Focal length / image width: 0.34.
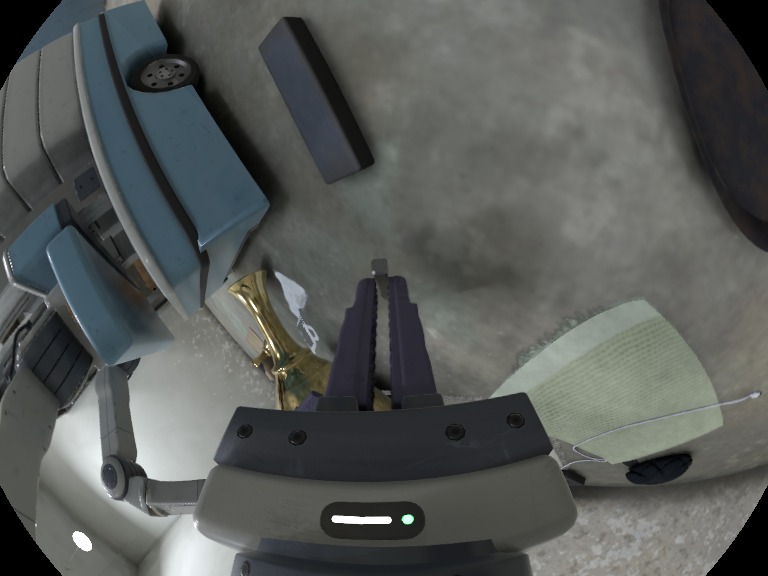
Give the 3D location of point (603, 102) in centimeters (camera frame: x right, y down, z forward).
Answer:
(15.0, -12.7, 9.9)

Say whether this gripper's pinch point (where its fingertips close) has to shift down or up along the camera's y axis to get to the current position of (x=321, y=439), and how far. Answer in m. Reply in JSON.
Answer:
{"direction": "down", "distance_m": 0.035}

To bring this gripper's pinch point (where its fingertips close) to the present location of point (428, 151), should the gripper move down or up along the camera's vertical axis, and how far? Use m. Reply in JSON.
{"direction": "up", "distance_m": 0.120}

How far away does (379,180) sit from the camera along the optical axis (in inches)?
9.92

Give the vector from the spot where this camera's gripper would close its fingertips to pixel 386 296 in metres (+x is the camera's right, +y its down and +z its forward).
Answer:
(0.003, 0.006, 0.046)

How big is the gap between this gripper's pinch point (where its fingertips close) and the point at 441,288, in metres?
0.150

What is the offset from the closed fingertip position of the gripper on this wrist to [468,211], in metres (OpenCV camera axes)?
(0.078, -0.070, 0.053)

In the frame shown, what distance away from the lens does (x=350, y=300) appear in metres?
0.432

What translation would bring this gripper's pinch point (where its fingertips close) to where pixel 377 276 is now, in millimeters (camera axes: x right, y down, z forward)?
(-3, -7, -14)

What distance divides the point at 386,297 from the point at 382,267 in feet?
0.247

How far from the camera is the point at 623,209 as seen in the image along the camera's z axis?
0.440 ft

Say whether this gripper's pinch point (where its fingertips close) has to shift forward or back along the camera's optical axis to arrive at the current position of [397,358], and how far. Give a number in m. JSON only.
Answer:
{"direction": "back", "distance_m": 0.075}

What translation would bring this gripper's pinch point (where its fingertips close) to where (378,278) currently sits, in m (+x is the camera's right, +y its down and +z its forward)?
(-0.003, -0.006, -0.009)

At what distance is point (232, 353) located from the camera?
74.39 inches

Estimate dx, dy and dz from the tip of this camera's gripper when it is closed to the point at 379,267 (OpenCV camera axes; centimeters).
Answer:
(-0.2, -1.2, -2.0)

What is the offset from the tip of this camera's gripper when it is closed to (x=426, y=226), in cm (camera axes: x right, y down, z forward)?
(4.4, -6.3, 9.0)

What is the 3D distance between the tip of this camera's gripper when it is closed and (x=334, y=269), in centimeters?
24.6

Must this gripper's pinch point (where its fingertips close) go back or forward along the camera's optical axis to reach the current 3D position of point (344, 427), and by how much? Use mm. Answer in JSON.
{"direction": "back", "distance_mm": 113}
